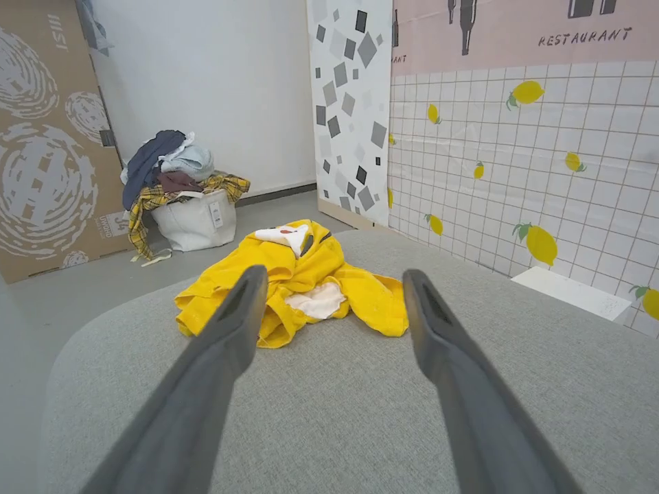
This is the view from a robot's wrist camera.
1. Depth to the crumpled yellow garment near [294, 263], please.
It's about 37.8 centimeters away.
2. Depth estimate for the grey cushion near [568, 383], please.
That's 26.0 centimeters.
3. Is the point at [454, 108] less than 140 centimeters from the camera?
Yes
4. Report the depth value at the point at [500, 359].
Roughly 28.6 centimeters.
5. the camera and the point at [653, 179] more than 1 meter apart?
No
